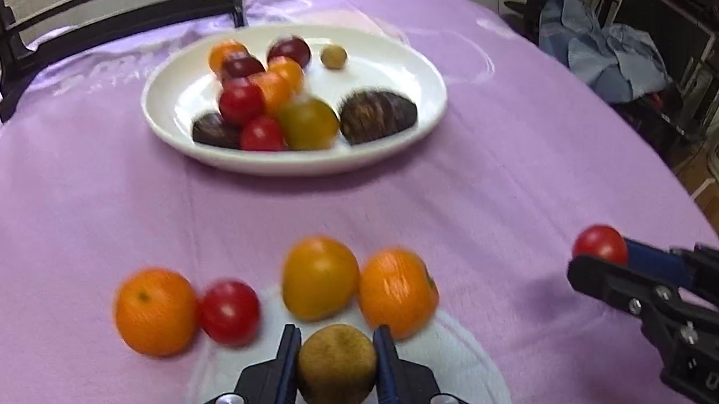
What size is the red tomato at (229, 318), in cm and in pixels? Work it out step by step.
Physical size ≈ 3.0 cm
Edge pixels: (229, 280), (229, 345)
Apparent size = 345 − 280 = 65 px
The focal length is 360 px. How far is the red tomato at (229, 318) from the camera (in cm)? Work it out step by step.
Distance = focal length × physical size ÷ apparent size = 360 × 3.0 ÷ 65 = 16.6 cm
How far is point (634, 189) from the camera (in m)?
0.260
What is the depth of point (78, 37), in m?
0.329
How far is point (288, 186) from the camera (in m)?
0.232
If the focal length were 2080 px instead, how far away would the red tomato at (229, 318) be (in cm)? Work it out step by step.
Distance = focal length × physical size ÷ apparent size = 2080 × 3.0 ÷ 65 = 96.0 cm
